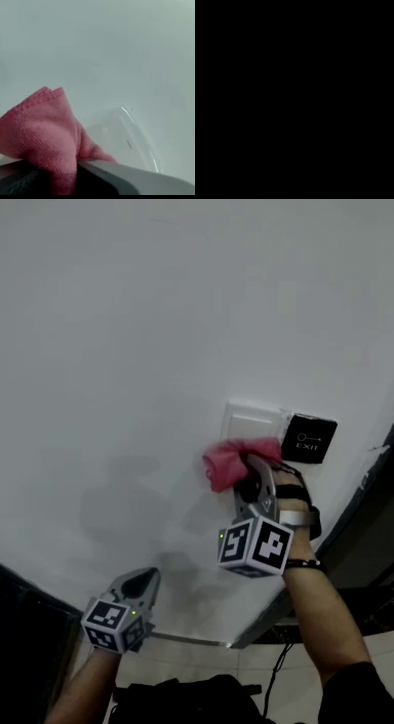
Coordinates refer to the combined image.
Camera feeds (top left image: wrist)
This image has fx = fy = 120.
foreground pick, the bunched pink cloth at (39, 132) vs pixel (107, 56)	the bunched pink cloth at (39, 132)
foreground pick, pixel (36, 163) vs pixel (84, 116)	pixel (36, 163)
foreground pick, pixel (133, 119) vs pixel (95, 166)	pixel (95, 166)
